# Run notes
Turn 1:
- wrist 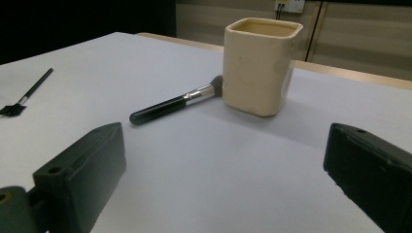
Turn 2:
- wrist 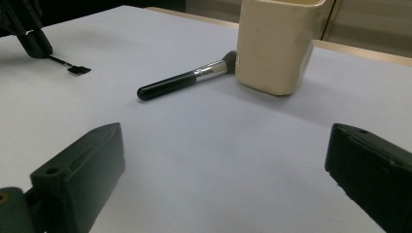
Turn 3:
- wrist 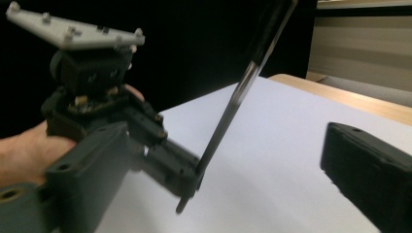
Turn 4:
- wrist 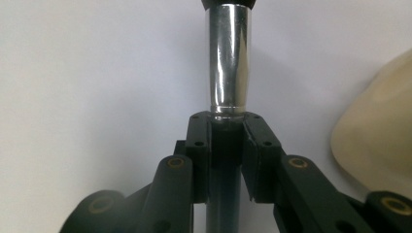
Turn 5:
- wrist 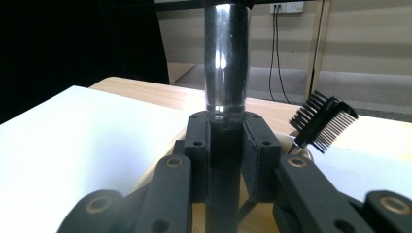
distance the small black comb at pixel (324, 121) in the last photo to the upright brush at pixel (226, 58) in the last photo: 2.4 in
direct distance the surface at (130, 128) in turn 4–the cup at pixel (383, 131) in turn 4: 5.7 in
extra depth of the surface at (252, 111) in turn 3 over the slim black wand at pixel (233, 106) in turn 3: 13.6 in
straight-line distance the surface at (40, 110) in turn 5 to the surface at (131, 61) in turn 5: 33.7 in
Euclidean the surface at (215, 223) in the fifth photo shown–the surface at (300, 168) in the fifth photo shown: 1.9 in
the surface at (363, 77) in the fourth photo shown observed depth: 5.5 in
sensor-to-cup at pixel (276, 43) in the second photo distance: 8.9 in
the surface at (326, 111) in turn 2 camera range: 9.7 in
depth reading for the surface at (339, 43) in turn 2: 51.8 in
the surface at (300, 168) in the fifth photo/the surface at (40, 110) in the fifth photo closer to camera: the surface at (300, 168) in the fifth photo
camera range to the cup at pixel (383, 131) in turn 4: 3.4 in
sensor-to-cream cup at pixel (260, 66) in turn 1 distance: 9.6 in
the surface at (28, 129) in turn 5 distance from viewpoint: 15.5 in
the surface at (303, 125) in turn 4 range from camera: 5.5 in
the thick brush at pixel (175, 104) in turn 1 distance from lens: 11.6 in
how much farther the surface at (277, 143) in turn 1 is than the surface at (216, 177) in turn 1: 1.5 in
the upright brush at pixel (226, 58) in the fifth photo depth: 3.3 in
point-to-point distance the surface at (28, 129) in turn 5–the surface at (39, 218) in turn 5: 9.4 in
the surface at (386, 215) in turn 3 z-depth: 2.6 in
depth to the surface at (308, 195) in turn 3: 10.0 in
